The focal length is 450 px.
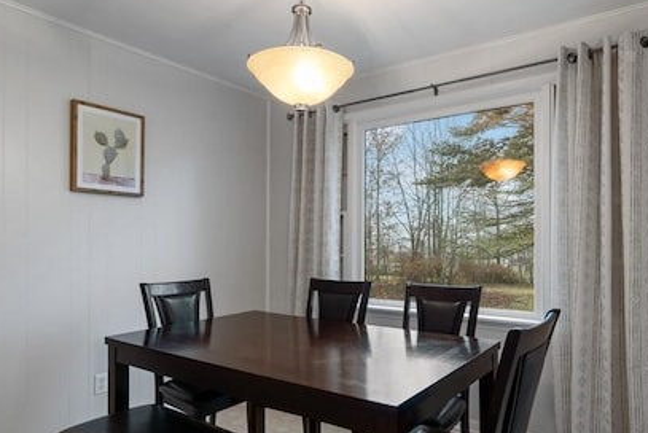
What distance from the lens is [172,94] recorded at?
3365 millimetres

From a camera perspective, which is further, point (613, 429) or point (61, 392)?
point (61, 392)

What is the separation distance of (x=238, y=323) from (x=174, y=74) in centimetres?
194

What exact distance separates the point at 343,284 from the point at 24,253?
1738 millimetres

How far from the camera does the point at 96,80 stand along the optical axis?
2946mm

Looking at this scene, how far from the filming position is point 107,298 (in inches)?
116

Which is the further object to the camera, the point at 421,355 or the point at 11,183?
the point at 11,183

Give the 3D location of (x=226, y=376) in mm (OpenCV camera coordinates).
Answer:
(-335, 563, 1594)

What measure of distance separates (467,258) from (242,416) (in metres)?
1.91

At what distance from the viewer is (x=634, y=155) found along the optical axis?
2201 mm

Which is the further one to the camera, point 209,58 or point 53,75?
point 209,58

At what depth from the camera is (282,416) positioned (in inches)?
124

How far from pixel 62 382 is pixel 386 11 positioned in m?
2.78

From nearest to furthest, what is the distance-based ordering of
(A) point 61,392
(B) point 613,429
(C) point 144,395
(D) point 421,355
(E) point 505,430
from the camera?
1. (E) point 505,430
2. (D) point 421,355
3. (B) point 613,429
4. (A) point 61,392
5. (C) point 144,395

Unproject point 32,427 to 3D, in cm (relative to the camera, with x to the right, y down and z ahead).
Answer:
(-158, 116, 257)

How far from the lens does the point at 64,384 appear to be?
271 centimetres

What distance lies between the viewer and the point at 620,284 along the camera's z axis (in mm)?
2242

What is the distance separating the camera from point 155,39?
118 inches

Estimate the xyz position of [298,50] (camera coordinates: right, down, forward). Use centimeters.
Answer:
(-9, -61, 173)

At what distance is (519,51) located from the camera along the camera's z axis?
275 centimetres

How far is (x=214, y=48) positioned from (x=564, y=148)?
2.26 metres

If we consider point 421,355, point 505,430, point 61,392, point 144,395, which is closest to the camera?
point 505,430

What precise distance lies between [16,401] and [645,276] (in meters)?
3.34
